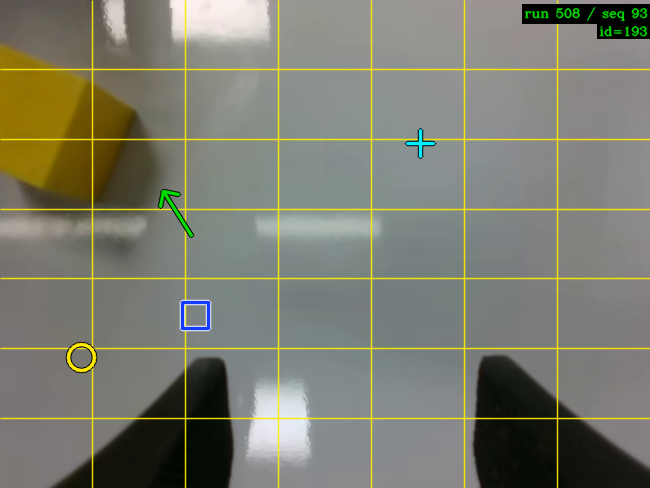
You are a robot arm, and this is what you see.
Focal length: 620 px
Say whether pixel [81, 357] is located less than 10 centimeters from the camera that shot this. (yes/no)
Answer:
no
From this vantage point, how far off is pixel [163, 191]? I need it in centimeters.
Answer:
Pixel [163, 191] lies at roughly 24.9 centimeters from the camera.
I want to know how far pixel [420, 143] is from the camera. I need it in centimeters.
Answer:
From the viewpoint of this photo, pixel [420, 143] is 26.2 centimeters away.
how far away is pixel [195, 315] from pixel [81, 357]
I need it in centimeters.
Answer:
A string stretched from pixel [81, 357] to pixel [195, 315] would measure 4.7 centimeters.
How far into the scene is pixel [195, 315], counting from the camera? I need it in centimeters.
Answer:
In camera coordinates, pixel [195, 315] has a depth of 25.2 centimeters.
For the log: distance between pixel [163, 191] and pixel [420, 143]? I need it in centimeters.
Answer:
From pixel [163, 191] to pixel [420, 143] it is 10.8 centimeters.
